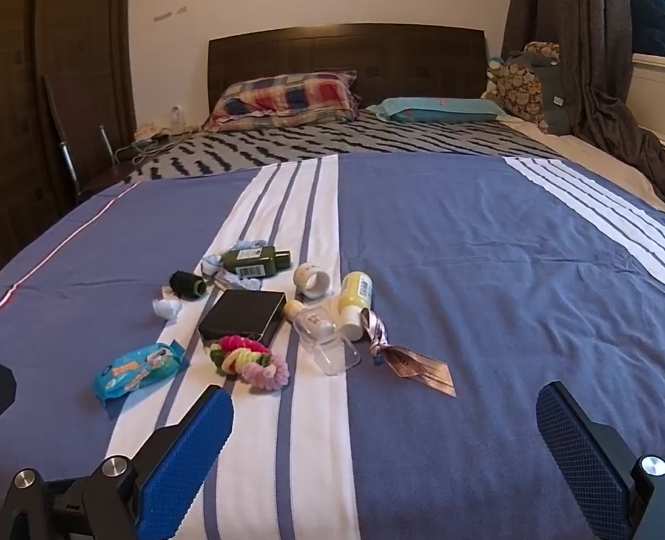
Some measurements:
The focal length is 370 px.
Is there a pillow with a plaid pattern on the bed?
Yes, there is a plaid pillow on the bed.
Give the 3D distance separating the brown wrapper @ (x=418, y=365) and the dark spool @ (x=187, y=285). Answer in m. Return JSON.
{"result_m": 0.283}
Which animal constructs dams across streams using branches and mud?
The beaver constructs dams across streams using branches and mud.
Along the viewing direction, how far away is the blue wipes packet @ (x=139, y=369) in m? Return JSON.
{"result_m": 0.291}
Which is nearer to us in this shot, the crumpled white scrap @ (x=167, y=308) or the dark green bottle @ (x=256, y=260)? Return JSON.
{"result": "crumpled white scrap"}
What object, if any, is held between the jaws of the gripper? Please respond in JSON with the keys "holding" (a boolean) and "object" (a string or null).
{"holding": false, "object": null}
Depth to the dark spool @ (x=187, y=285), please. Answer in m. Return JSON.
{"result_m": 0.419}
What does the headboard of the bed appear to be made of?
The headboard appears to be made of dark wood.
